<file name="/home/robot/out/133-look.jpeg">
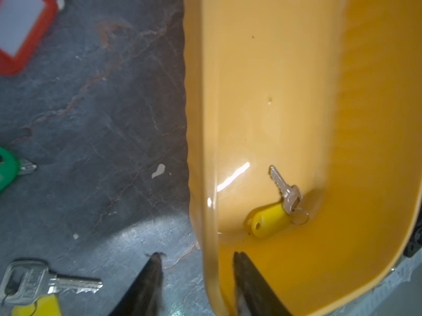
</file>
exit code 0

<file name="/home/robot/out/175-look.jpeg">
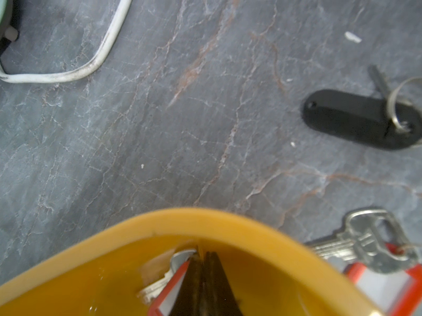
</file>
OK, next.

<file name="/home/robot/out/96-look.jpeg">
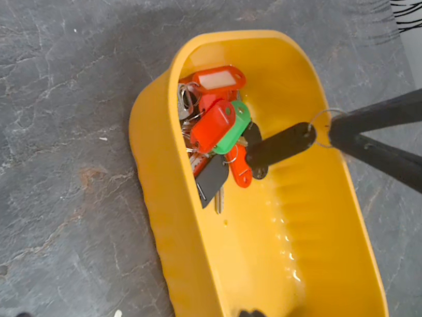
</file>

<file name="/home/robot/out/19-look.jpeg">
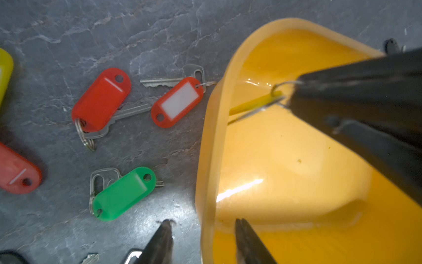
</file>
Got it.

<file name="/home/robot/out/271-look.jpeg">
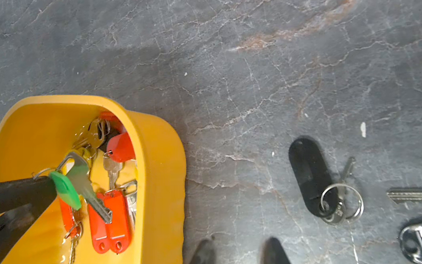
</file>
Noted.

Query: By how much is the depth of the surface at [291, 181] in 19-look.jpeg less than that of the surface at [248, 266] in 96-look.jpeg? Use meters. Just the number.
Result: 0.121
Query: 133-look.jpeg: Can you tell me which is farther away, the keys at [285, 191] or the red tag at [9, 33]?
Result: keys
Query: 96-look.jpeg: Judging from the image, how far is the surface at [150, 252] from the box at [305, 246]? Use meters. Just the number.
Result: 0.147
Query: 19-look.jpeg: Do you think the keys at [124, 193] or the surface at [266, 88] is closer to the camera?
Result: keys at [124, 193]
